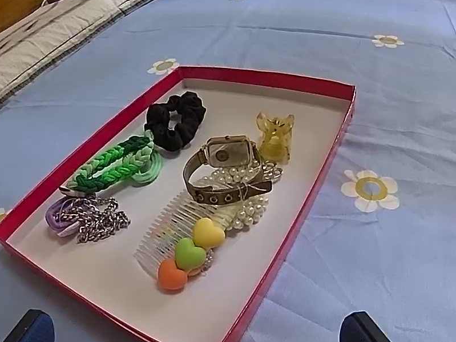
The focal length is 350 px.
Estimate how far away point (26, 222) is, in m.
0.28
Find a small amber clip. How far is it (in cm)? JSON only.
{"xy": [277, 141], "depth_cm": 27.6}
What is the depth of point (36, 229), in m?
0.29
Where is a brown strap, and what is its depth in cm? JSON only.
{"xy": [224, 175], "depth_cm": 26.7}
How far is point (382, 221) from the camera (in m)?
0.22
